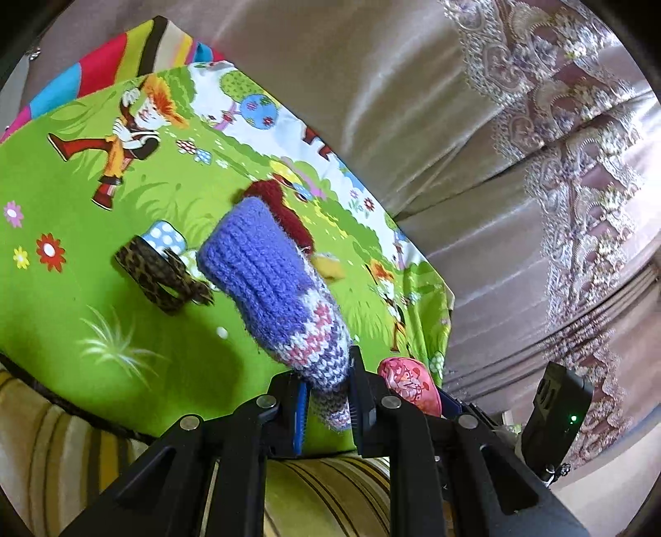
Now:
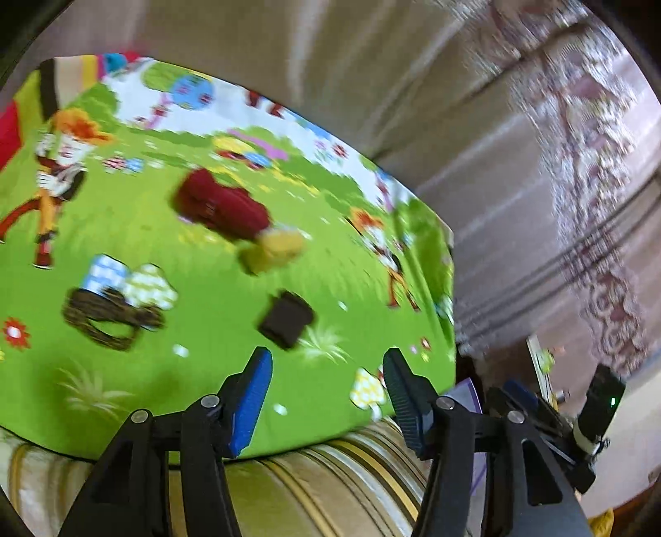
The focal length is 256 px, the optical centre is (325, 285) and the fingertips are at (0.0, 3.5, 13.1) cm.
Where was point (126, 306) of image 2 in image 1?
[186, 274]
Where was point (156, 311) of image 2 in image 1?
[209, 288]
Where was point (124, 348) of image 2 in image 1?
[169, 311]
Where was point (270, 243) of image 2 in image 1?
[317, 263]
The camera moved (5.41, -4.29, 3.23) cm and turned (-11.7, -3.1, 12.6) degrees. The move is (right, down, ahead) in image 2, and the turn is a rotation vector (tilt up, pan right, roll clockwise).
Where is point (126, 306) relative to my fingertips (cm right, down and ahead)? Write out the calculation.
In image 1: (186, 274)
Lens distortion: too large to triangulate
Estimated depth ≈ 18.0 cm
Right of the camera ≈ -18.1 cm
Down from the camera ≈ 1.9 cm
From the fingertips = (right, down, depth) - fingertips = (-18.1, 1.9, 18.0) - (0.0, 3.5, 13.1) = (-18.1, -1.6, 4.9) cm
Between the fingers? no
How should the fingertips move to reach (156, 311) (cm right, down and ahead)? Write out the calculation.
In image 1: (209, 288)
Lens distortion: too large to triangulate
Estimated depth ≈ 19.9 cm
Right of the camera ≈ -15.7 cm
Down from the camera ≈ 2.4 cm
From the fingertips = (right, down, depth) - fingertips = (-15.7, 2.4, 19.9) - (0.0, 3.5, 13.1) = (-15.7, -1.1, 6.8) cm
Between the fingers? no
